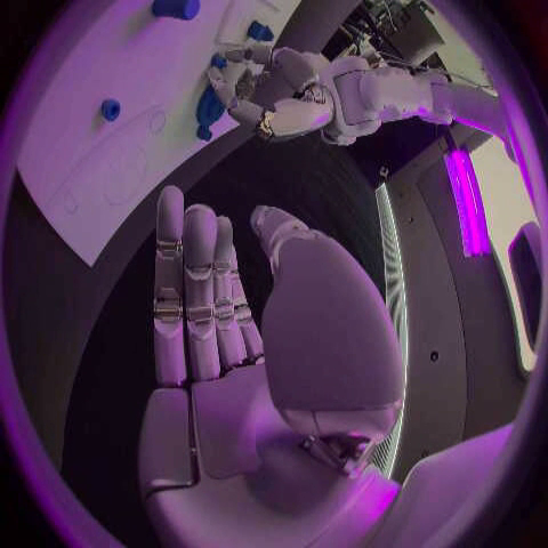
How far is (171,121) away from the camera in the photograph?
13.2cm

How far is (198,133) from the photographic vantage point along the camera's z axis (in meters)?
0.20

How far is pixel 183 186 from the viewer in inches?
11.09

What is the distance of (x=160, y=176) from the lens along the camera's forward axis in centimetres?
17.9

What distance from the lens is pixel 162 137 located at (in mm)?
136

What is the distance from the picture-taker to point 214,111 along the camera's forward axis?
0.17m

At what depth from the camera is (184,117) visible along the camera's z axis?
0.15 metres
